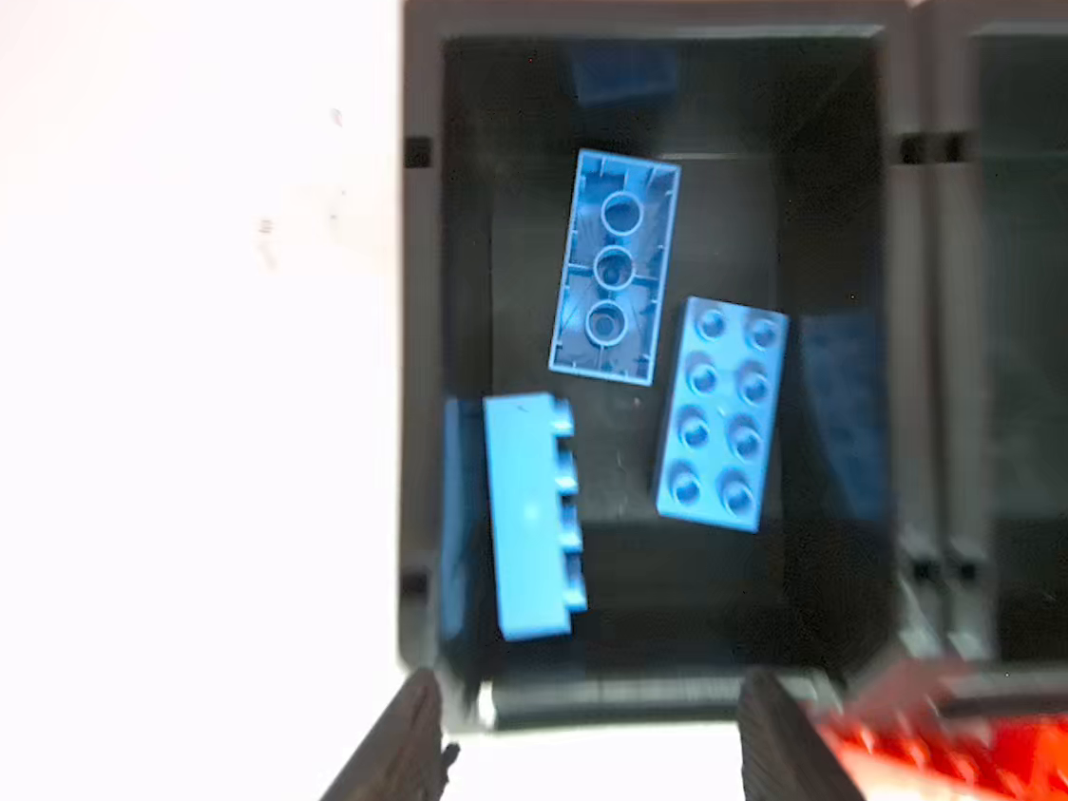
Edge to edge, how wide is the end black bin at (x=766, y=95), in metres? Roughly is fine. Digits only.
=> 0.12
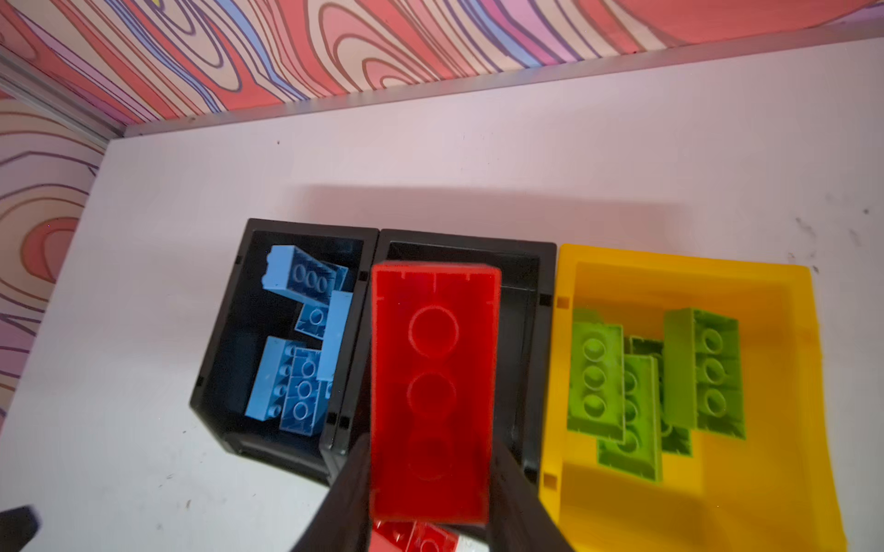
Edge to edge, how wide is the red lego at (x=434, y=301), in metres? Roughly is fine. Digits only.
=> 0.03
